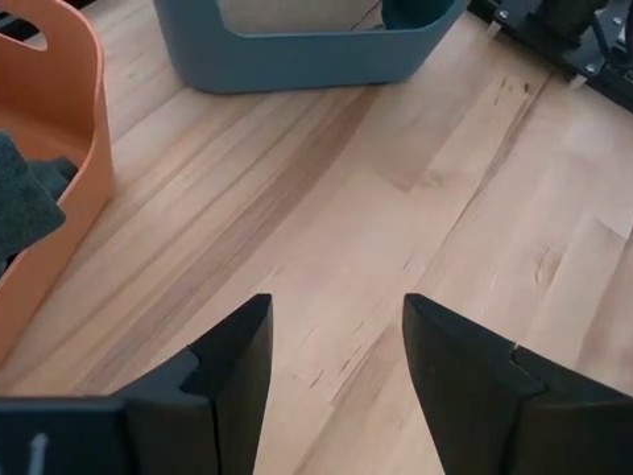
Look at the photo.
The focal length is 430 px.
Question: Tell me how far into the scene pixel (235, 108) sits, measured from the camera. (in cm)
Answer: roughly 37.3 cm

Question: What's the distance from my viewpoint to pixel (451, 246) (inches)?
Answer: roughly 14.1 in

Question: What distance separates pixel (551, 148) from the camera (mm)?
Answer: roughly 433 mm

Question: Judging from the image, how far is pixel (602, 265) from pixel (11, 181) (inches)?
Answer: roughly 17.2 in

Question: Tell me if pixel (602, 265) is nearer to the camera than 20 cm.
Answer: no

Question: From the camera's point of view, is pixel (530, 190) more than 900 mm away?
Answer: no

